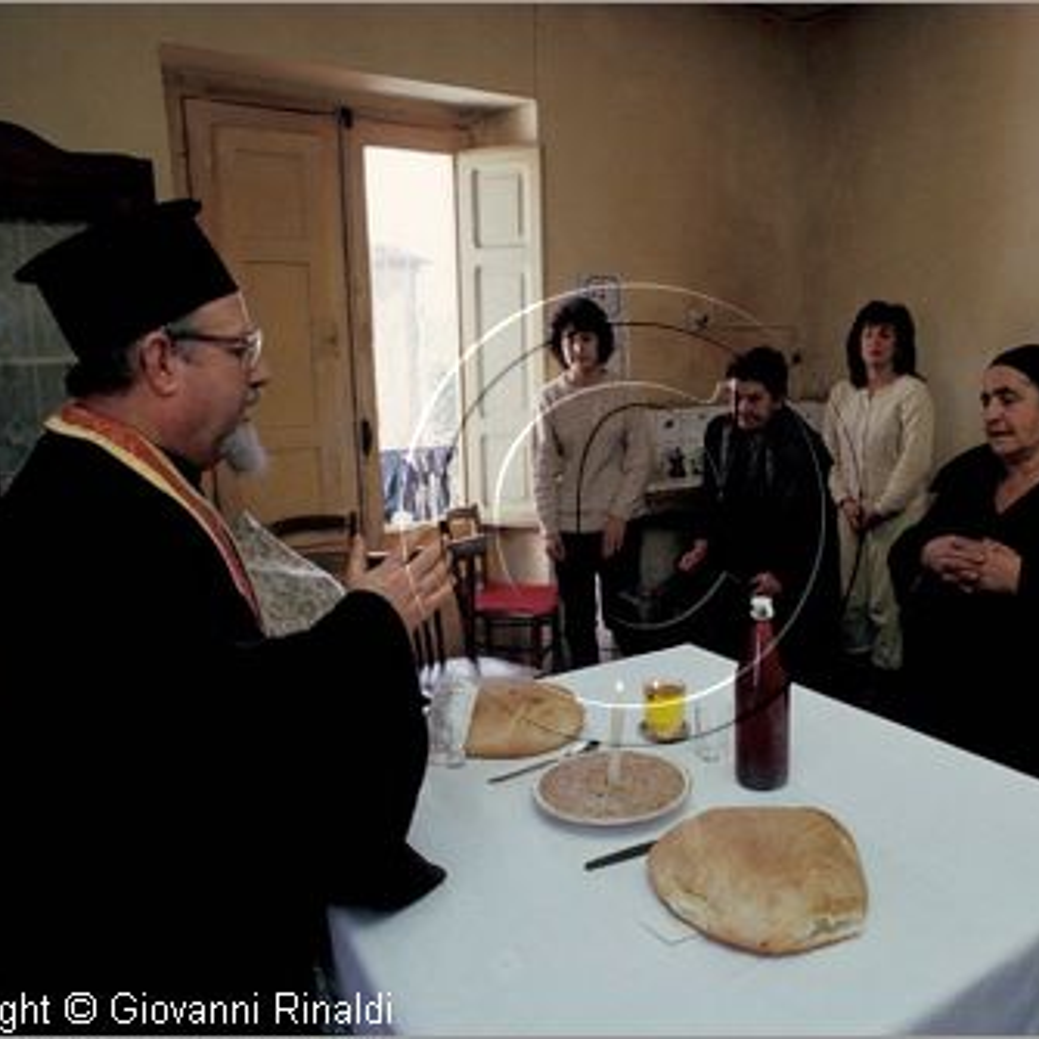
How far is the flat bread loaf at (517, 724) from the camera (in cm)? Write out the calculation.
Edges: (469, 721), (585, 720)
Physical size ≈ 19.3 cm
Size in pixels = √((585 − 469)² + (721 − 720)²) = 116 px
Focal length ≈ 950 px
Distance from the camera = focal length × physical size ÷ size in pixels = 950 × 19.3 ÷ 116 = 158.1 cm
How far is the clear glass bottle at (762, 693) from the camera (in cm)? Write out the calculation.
Edges: (762, 595), (762, 791)
Physical size ≈ 29.2 cm
Size in pixels = 791 − 595 = 196 px
Distance from the camera = focal length × physical size ÷ size in pixels = 950 × 29.2 ÷ 196 = 141.5 cm
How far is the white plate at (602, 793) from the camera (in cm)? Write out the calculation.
Edges: (533, 789), (689, 788)
Physical size ≈ 22.6 cm
Size in pixels = √((689 − 533)² + (789 − 788)²) = 156 px
Distance from the camera = focal length × physical size ÷ size in pixels = 950 × 22.6 ÷ 156 = 137.6 cm
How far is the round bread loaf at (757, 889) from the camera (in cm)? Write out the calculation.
Edges: (647, 880), (867, 881)
Physical size ≈ 25.9 cm
Size in pixels = √((867 − 647)² + (881 − 880)²) = 220 px
Distance from the camera = focal length × physical size ÷ size in pixels = 950 × 25.9 ÷ 220 = 111.8 cm
